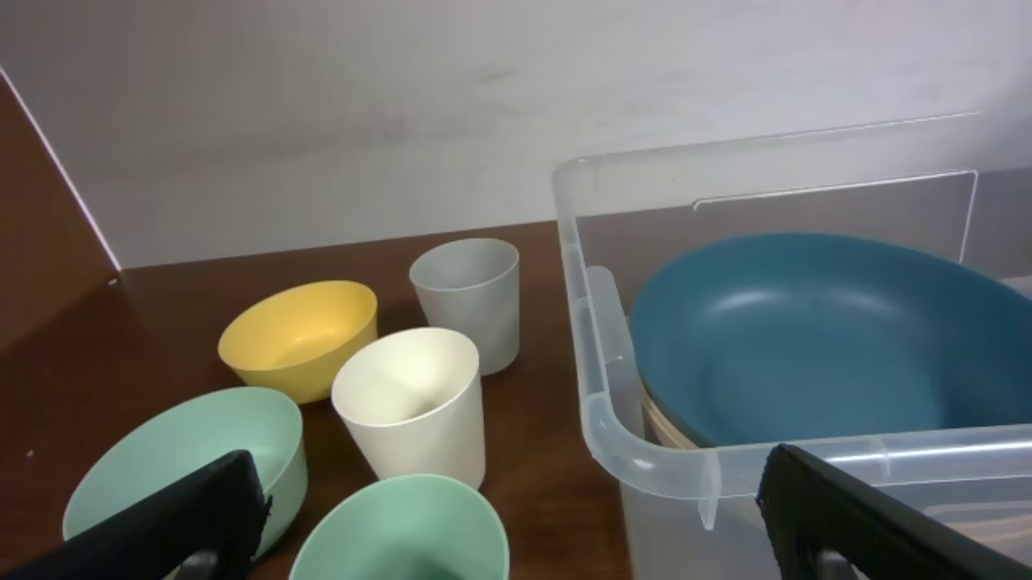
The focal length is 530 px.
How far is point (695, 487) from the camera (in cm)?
14.7
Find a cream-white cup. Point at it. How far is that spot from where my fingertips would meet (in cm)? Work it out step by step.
Where the fingertips would meet: pixel (512, 476), depth: about 9.5 cm
Cream-white cup: pixel (407, 385), depth: about 31.1 cm
Forward = object depth - fingertip depth = 31.1 - 9.5 = 21.6 cm
Right of the fingertips: about -6.5 cm
Down from the fingertips: about 2.2 cm
Straight-line distance = sqrt(forward^2 + right^2 + down^2) = sqrt(21.6^2 + (-6.5)^2 + 2.2^2) = 22.7 cm
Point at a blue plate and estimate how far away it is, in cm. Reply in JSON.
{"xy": [815, 335], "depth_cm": 32.8}
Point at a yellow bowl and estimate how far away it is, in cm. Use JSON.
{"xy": [287, 343], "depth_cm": 44.6}
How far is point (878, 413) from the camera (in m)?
0.276
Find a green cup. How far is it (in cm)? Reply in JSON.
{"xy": [413, 530], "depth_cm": 21.6}
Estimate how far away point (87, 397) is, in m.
0.431
